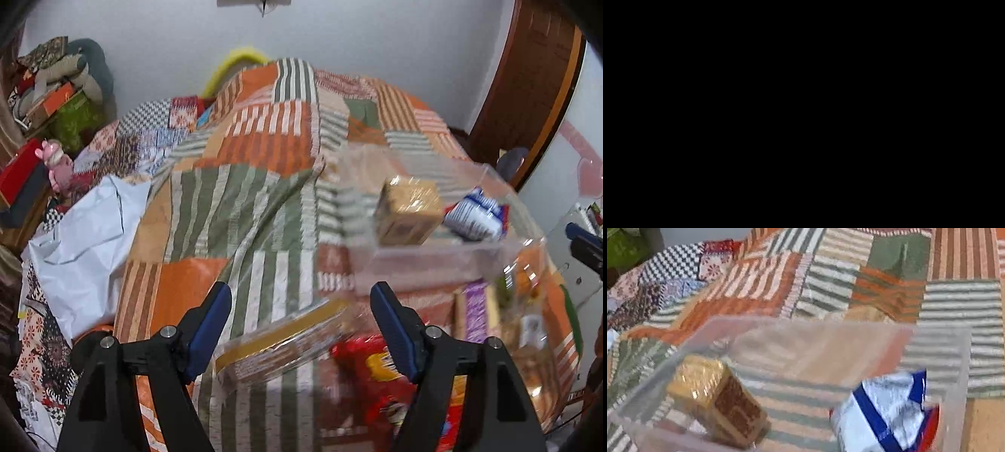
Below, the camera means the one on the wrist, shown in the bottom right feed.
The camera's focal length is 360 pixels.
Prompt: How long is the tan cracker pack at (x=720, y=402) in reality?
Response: I'd guess 9.4cm.

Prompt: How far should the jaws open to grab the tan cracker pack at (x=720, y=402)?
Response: I'd put it at 4.7cm.

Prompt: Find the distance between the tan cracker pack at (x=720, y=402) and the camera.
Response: I'd say 26.0cm.

